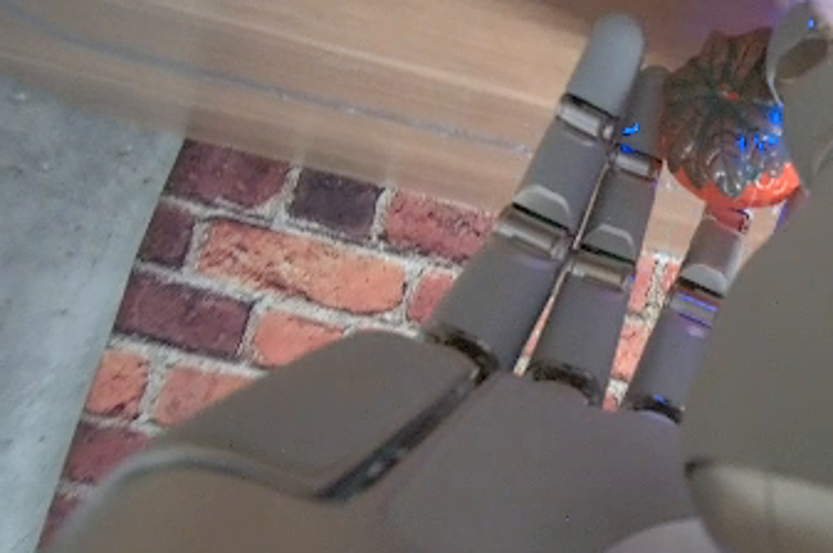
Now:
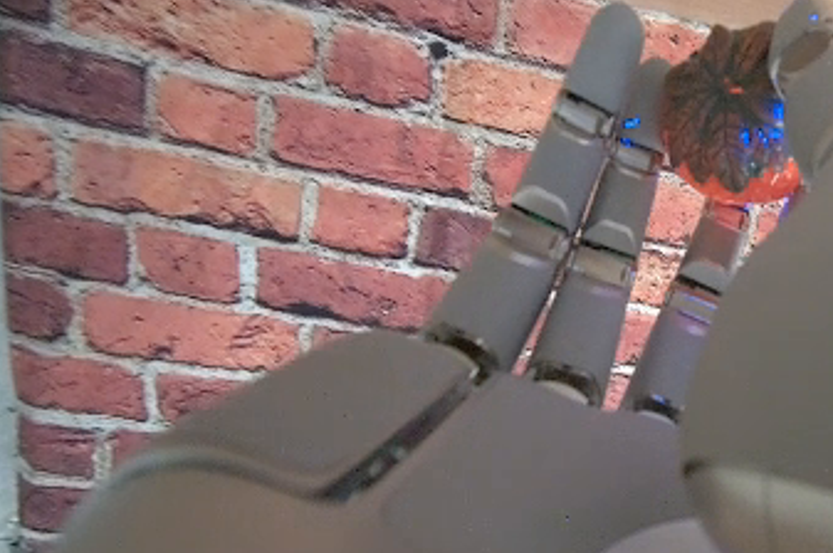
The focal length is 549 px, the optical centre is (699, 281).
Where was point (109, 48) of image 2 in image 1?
[227, 287]
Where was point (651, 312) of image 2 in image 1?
out of view
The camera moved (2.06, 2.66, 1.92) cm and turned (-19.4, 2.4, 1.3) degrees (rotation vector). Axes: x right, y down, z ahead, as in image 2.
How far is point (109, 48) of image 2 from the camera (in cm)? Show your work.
In image 1: (227, 287)
Lens distortion: small, but non-square pixels can throw off triangulation
Depth ≈ 47.8 cm
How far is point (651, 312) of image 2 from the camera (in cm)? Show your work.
In image 1: out of view, so can't triangulate
Depth ≈ 59.8 cm
